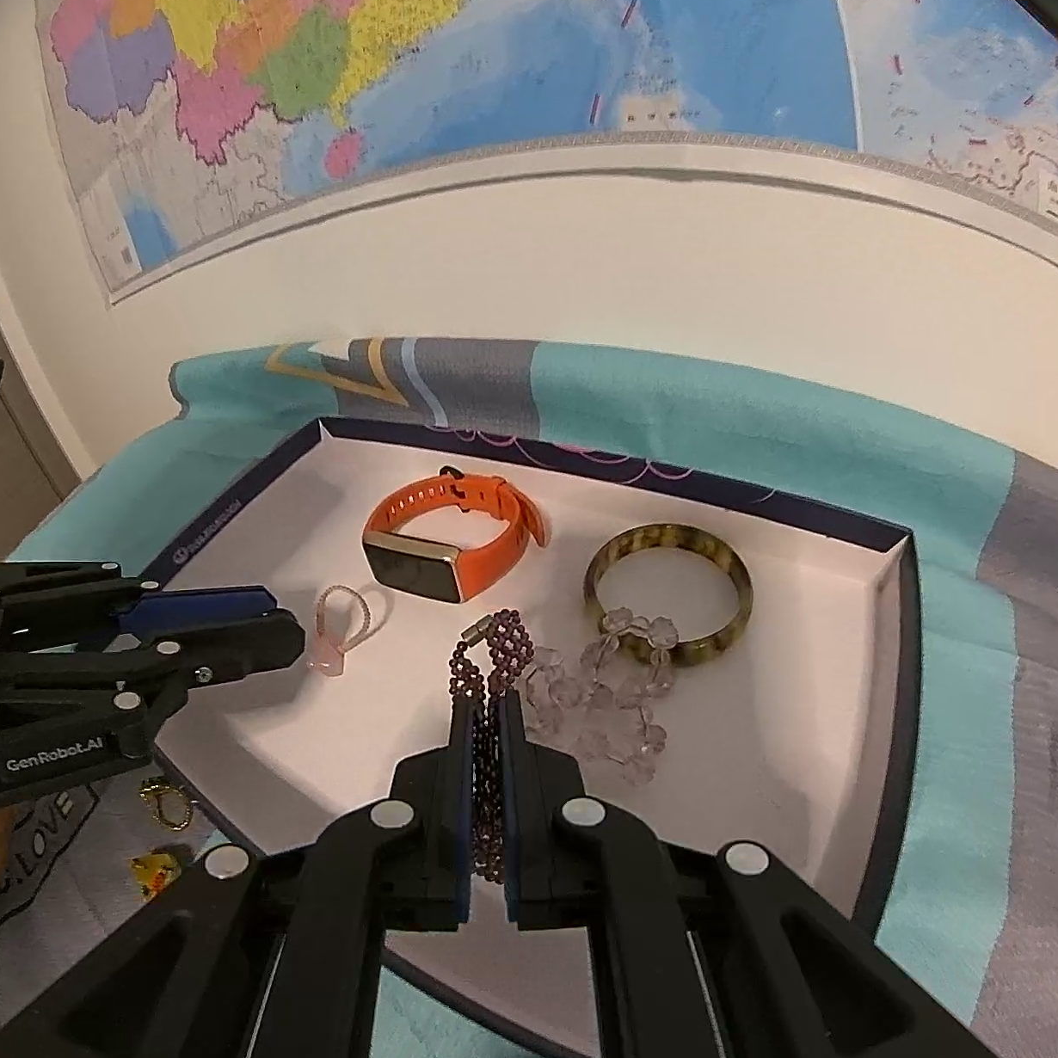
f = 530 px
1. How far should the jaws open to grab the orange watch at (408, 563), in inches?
2.7 in
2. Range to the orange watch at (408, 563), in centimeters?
19.6 cm
